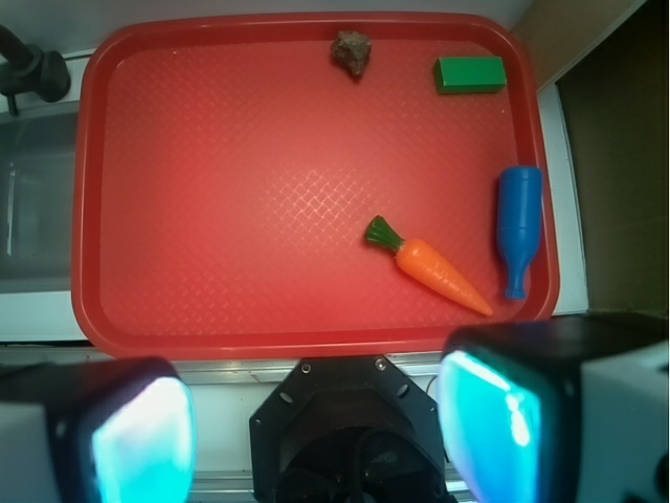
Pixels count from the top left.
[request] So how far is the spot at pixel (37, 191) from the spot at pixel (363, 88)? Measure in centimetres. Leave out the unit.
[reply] 33.1
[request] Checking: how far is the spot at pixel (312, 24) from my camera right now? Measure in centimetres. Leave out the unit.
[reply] 30.9
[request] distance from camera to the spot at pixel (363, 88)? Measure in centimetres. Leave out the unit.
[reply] 32.1
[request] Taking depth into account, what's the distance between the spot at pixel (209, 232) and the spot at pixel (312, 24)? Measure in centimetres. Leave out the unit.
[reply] 21.3
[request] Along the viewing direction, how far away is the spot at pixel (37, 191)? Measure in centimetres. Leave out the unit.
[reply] 31.7
